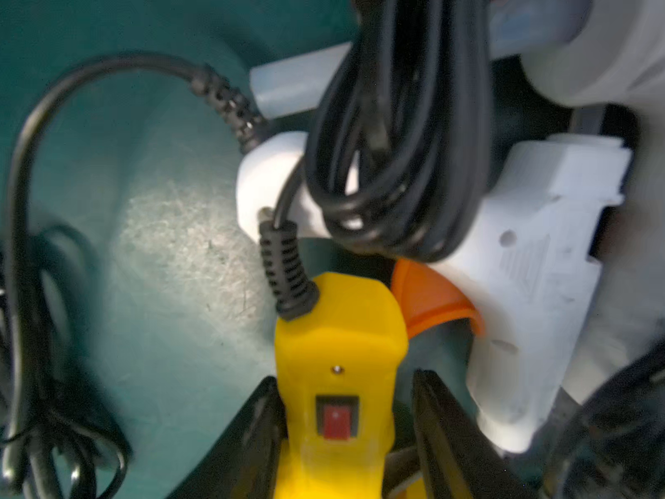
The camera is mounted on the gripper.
### Report the depth difference of point [163, 474] with respect to point [663, 345].
Taking point [663, 345] as the reference, point [163, 474] is farther away by 4.7 centimetres.

### How much distance separates the camera from the white glue gun near [526, 267]?
By my estimate, the white glue gun near [526, 267] is 7.7 centimetres from the camera.

### distance from camera to the yellow glue gun near [334, 389]?
The distance between the lens and the yellow glue gun near [334, 389] is 7.1 centimetres.

### I need to know: is point [312, 450] over 20 centimetres from the camera?
No.

### Let me know whether point [462, 314] is farther from the camera than 6 centimetres.
Yes.

### What depth would a depth sensor at the camera report for point [14, 330]?
Point [14, 330] is at a depth of 8.5 centimetres.

